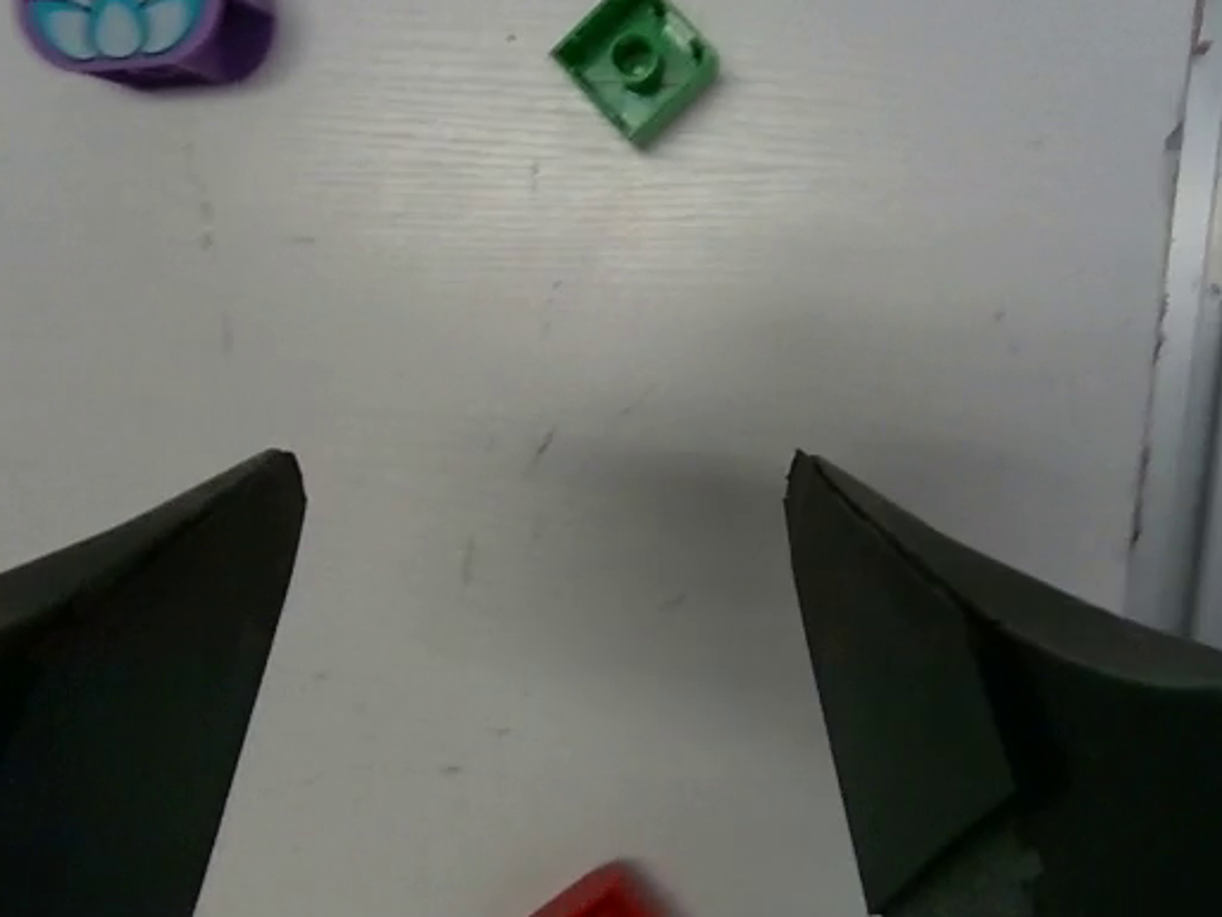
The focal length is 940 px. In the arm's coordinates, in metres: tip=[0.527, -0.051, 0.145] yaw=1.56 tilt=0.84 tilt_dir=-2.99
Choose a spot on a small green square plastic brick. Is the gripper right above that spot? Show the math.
Small green square plastic brick: pixel (637, 55)
Spot straight below the gripper: (638, 405)
Offset right in the image ≈ 0.000 m
Offset up in the image ≈ 0.095 m
Image right, in the arm's axes = (cos(yaw), sin(yaw)) = (cos(1.56), sin(1.56)) = (0.011, 1.000)
Image up, in the arm's axes = (-sin(yaw), cos(yaw)) = (-1.000, 0.011)
Move = offset right * image right + offset up * image up = 0.000 * (0.011, 1.000) + 0.095 * (-1.000, 0.011) = (-0.095, 0.001) m
Goal = tip + move = (0.527, -0.051) + (-0.095, 0.001) = (0.432, -0.050) m
Distance to move = sqrt((-0.095)^2 + 0.001^2) = 0.095 m
Lined up (within 0.02 m)? 0.095 >= 0.02, so no
